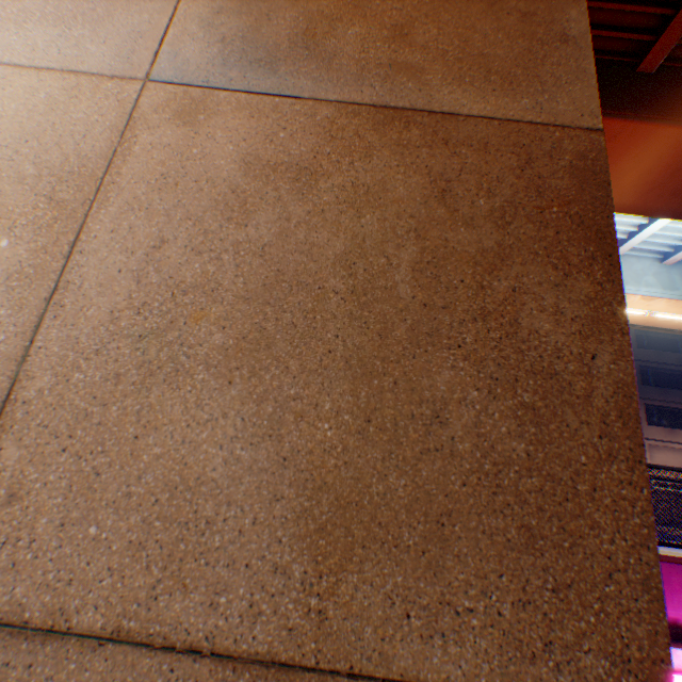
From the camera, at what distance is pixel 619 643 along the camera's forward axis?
0.68m

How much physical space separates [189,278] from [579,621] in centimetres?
118

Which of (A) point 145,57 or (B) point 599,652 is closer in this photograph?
(B) point 599,652

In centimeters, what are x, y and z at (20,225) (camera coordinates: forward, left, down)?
(96, 90, -33)

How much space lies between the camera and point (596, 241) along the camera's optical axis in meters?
0.97

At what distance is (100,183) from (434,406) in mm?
1141

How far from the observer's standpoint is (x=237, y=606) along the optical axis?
0.69 metres

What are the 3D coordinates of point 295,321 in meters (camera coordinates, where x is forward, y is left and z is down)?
(0.89, 0.12, -0.05)

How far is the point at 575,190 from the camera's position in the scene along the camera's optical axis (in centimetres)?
102

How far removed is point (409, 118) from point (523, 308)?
2.34 ft

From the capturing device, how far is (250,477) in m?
0.77

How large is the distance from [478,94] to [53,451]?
5.23 ft

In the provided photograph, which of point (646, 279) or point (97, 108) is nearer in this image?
point (97, 108)

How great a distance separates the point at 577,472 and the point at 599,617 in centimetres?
28

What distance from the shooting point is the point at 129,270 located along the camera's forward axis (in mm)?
924

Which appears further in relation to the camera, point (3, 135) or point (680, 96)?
point (680, 96)

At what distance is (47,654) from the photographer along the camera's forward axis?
0.67 metres

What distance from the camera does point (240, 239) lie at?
958 millimetres

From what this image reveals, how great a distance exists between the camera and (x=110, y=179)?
1.01m

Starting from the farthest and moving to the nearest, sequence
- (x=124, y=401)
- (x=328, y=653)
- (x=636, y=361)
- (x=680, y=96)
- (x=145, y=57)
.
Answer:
(x=636, y=361), (x=680, y=96), (x=145, y=57), (x=124, y=401), (x=328, y=653)

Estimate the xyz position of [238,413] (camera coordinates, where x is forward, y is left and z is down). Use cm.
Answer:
(81, 24, 17)

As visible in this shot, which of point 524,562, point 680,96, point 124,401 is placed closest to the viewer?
point 524,562

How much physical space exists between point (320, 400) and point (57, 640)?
0.70 m
